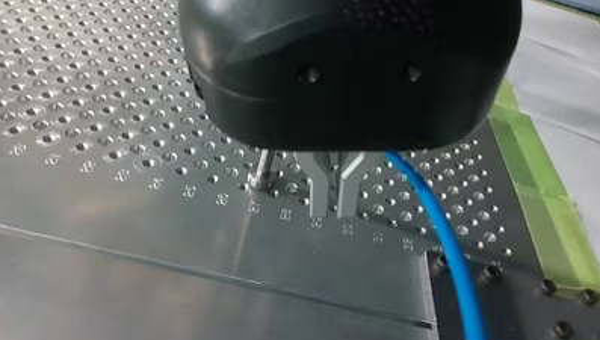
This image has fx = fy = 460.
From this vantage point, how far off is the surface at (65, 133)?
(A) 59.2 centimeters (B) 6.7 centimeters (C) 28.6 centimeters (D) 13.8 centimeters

(C)

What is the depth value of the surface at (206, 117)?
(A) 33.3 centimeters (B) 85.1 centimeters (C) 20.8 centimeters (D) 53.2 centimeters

(A)

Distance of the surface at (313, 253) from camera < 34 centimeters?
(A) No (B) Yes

(B)

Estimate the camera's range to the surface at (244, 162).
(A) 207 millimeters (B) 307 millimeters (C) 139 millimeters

(B)

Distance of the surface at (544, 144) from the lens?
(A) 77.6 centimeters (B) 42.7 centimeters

(B)

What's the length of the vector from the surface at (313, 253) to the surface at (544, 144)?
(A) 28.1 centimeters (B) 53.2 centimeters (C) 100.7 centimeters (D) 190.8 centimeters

(A)

